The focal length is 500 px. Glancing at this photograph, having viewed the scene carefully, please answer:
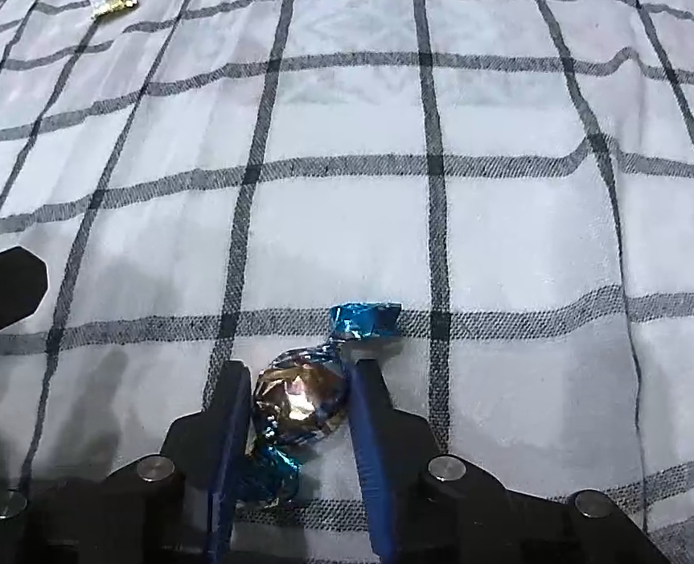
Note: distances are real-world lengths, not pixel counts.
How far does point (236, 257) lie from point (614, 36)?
190mm

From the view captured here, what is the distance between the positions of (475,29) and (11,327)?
0.721 feet

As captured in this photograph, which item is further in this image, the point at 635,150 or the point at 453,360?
the point at 635,150

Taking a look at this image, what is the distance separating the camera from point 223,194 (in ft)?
0.534

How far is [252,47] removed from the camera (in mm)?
194

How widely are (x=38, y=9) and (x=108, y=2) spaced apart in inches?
2.87

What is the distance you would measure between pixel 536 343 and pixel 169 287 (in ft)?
0.367

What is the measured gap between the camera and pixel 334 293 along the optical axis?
145 millimetres

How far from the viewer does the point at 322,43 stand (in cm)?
19.1

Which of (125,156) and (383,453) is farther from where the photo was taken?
(125,156)

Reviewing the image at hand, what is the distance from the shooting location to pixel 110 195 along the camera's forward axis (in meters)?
0.167

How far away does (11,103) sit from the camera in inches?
7.87

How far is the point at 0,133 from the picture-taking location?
191 mm

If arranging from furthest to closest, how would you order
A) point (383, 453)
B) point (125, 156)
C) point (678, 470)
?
point (125, 156) → point (678, 470) → point (383, 453)

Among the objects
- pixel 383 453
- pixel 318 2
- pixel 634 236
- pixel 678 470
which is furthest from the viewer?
pixel 318 2

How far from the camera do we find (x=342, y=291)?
14.5cm

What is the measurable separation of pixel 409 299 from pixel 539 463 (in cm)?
6.0

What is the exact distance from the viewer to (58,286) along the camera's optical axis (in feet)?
0.502

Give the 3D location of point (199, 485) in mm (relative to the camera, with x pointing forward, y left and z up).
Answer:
(78, 25, -36)

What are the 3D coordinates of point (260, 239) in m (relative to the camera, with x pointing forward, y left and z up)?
(0.154, 0.027, 0.013)

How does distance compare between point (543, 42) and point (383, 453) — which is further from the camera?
point (543, 42)

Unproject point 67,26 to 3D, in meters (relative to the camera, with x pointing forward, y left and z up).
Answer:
(0.223, 0.159, 0.145)

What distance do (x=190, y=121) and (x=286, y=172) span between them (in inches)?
1.95
